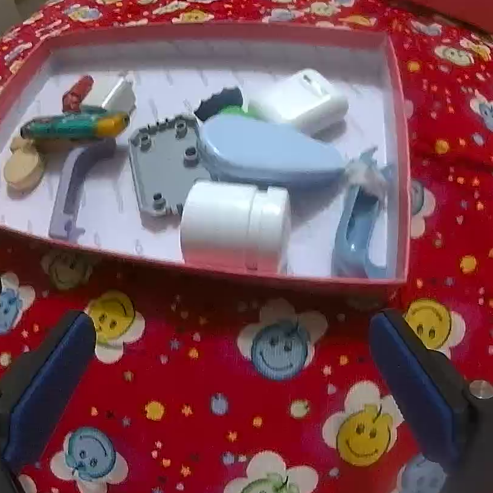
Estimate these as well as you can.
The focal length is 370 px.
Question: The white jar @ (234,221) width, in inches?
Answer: The breadth of the white jar @ (234,221) is about 1.7 inches.

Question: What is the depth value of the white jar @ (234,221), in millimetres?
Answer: Looking through the camera, the white jar @ (234,221) is about 151 millimetres away.

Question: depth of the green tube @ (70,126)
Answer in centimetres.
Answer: The estimated depth of the green tube @ (70,126) from the camera is 20.8 centimetres.

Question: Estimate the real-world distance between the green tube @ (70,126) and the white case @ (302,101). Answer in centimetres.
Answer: The distance from the green tube @ (70,126) to the white case @ (302,101) is 13.9 centimetres.

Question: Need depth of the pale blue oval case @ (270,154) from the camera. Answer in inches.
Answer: The depth of the pale blue oval case @ (270,154) is 6.8 inches.

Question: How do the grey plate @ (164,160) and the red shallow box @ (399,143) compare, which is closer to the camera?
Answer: Comparing the grey plate @ (164,160) and the red shallow box @ (399,143), the smaller distance from the camera belongs to the red shallow box.

